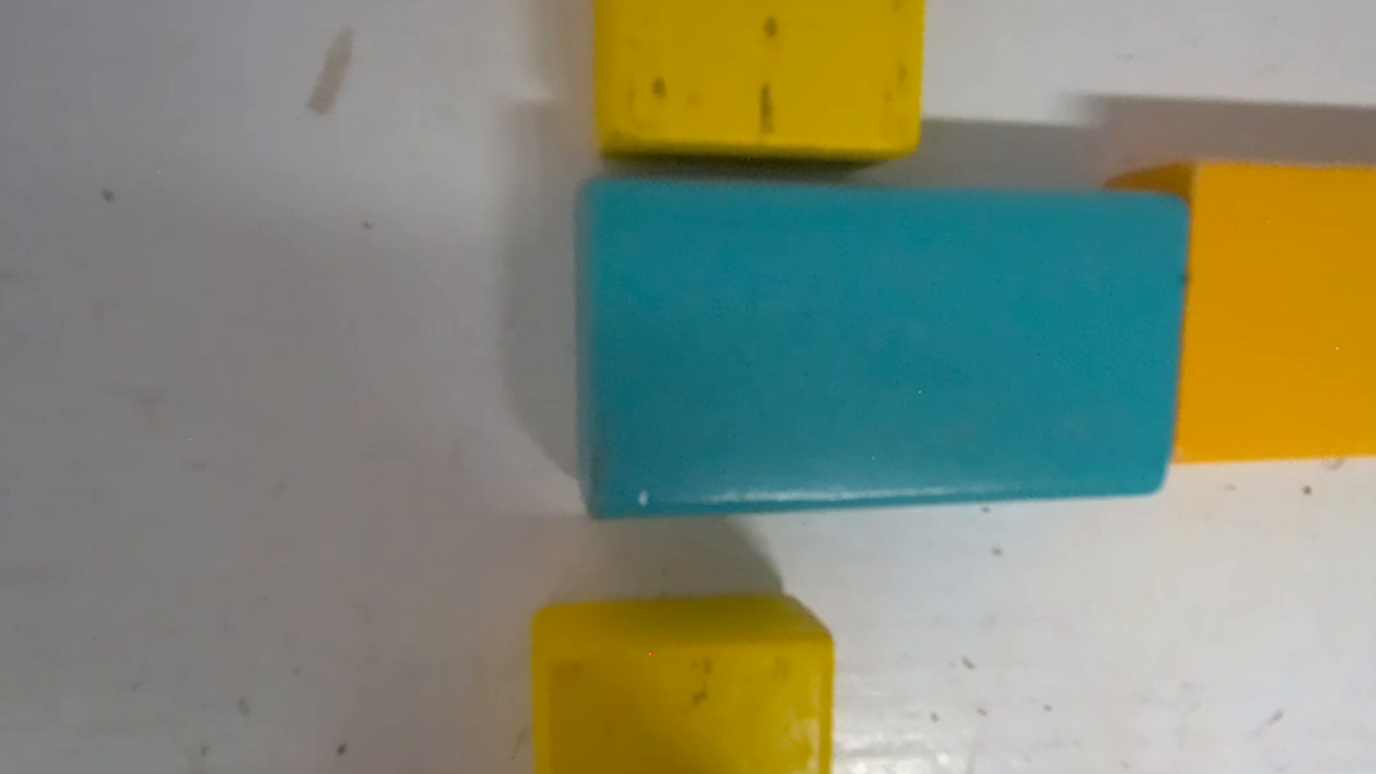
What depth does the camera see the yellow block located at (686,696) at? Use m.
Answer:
0.081 meters.
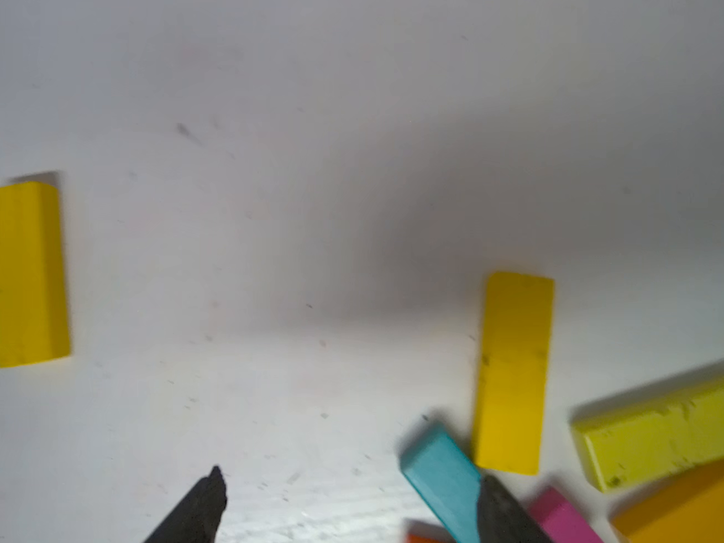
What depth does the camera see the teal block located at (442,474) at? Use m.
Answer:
0.180 meters.
